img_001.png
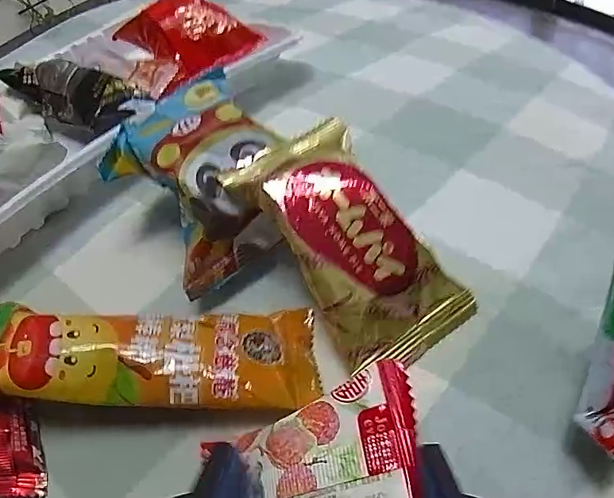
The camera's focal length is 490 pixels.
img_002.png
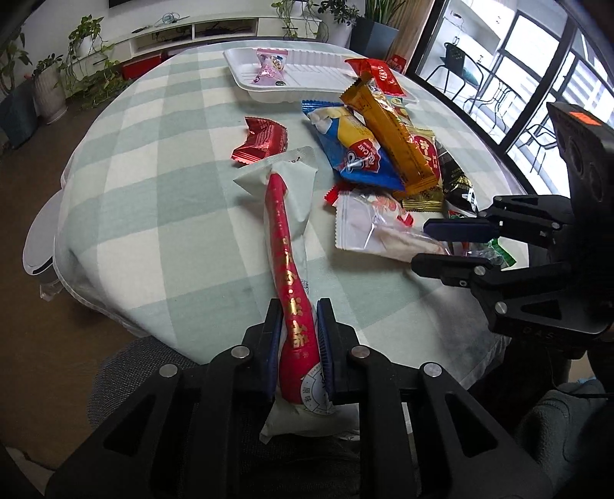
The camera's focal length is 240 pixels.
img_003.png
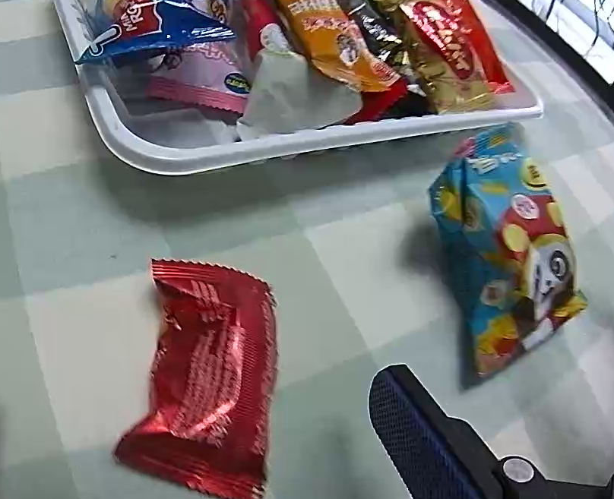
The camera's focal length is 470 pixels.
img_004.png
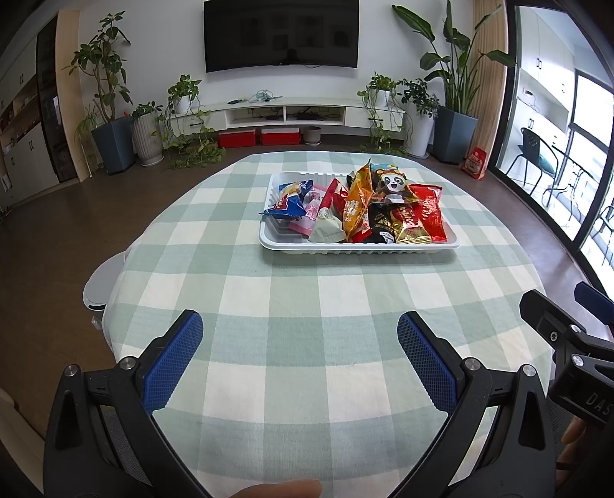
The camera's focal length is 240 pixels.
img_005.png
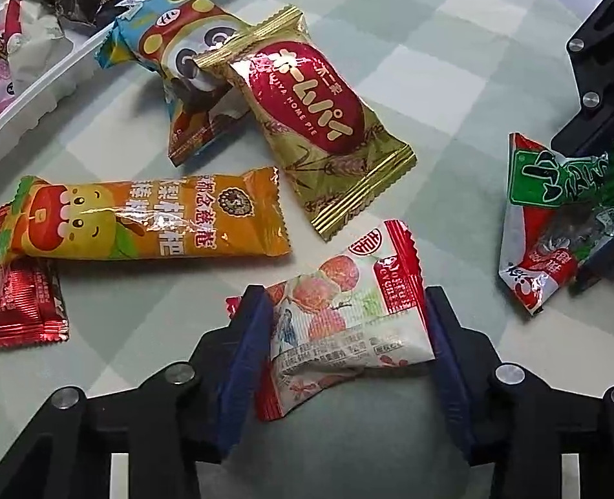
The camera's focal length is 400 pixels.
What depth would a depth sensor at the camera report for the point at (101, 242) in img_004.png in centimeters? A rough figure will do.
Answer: 125 cm
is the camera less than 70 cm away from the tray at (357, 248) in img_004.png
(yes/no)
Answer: Yes
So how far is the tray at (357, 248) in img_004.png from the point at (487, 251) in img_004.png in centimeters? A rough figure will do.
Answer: 28 cm
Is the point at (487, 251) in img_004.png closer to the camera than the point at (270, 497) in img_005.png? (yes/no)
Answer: No
